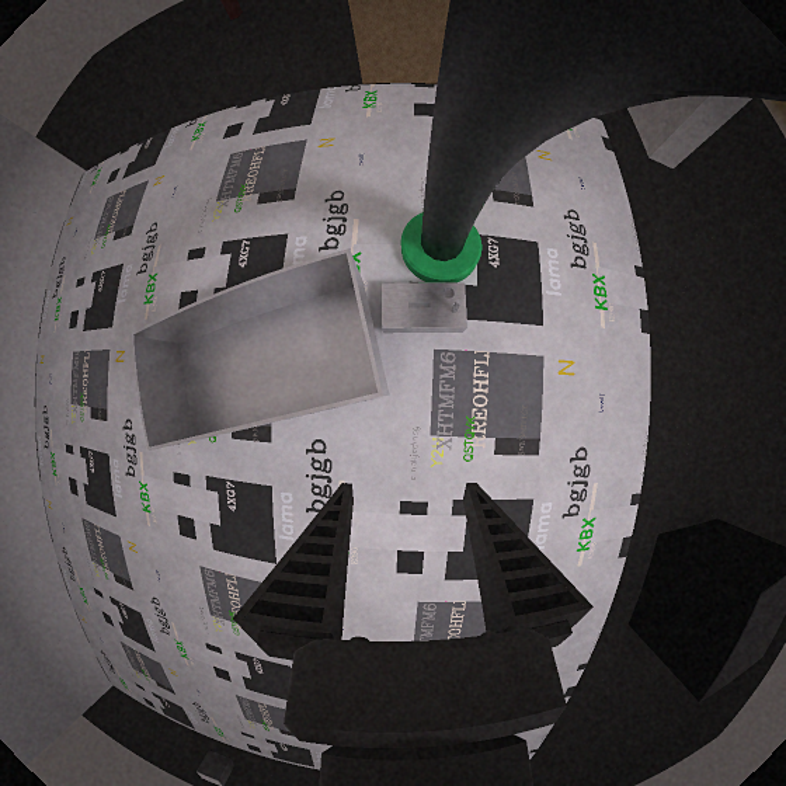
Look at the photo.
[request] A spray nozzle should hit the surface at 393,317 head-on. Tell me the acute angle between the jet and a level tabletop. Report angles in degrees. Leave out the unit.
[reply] 90
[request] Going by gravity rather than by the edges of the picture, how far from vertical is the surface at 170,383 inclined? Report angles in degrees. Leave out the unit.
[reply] 0
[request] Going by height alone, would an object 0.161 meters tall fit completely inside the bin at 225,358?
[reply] No.
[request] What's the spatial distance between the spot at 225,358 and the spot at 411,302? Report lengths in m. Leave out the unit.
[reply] 0.228
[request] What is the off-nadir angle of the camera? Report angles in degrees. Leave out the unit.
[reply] 3
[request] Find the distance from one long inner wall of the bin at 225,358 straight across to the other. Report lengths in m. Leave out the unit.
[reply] 0.123
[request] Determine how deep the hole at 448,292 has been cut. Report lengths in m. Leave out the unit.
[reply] 0.006
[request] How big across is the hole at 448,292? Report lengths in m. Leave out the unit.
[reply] 0.012
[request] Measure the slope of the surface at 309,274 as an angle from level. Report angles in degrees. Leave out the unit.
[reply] 90
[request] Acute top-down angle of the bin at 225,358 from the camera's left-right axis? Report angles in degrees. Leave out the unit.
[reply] 13
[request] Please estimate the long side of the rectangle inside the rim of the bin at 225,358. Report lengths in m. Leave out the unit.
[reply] 0.248
